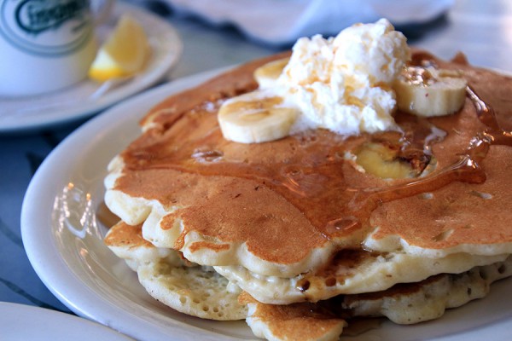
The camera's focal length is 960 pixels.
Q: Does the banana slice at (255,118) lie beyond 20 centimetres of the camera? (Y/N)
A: Y
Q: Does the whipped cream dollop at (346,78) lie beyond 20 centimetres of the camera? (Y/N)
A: Y
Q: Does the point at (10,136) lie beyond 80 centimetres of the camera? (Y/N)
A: N
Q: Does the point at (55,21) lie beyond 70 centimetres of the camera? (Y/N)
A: N
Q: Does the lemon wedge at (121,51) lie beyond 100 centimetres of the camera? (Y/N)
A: N
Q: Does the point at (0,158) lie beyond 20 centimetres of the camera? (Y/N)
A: Y
